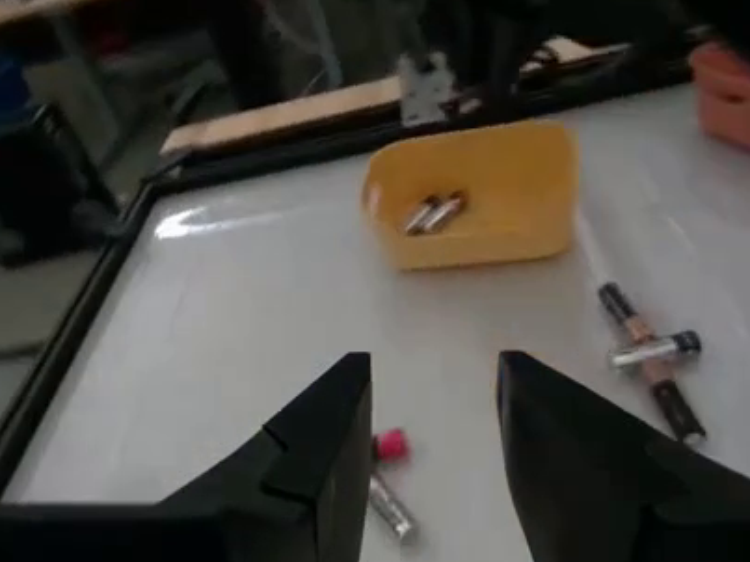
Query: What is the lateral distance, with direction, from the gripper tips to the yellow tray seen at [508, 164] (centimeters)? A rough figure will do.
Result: About 9cm right.
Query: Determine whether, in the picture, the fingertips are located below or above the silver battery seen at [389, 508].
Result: The fingertips appear above the silver battery seen at [389, 508] in the picture.
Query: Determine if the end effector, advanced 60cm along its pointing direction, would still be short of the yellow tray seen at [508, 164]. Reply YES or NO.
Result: NO
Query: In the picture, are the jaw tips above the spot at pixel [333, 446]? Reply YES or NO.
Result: YES.
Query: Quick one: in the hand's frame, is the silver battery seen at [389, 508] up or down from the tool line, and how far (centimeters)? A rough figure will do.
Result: It's 16cm down.
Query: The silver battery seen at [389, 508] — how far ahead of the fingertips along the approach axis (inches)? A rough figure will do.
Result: Roughly 6in ahead of the tips.
